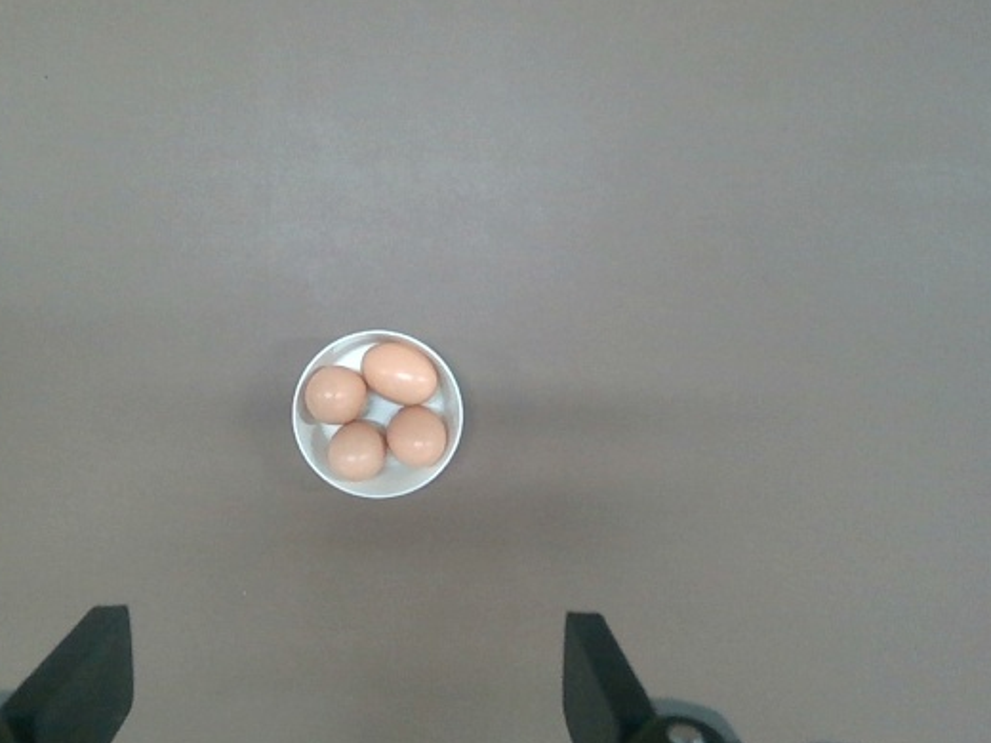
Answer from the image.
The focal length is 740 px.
**Vertically, in the gripper's view, how far is the brown egg at (x=401, y=372) from the jaws' center line? [millimeters] Roughly is fine. Number only. Positive means down.**
-11

**lateral delta fingertips to the brown egg at (x=401, y=372)
[millimeters] Roughly is fine. Number only. Count right as positive.**
13

**What is the forward (approach-axis) distance from the jaw tips to the brown egg at (x=401, y=372)? [millimeters] Roughly is fine. Number only.**
356

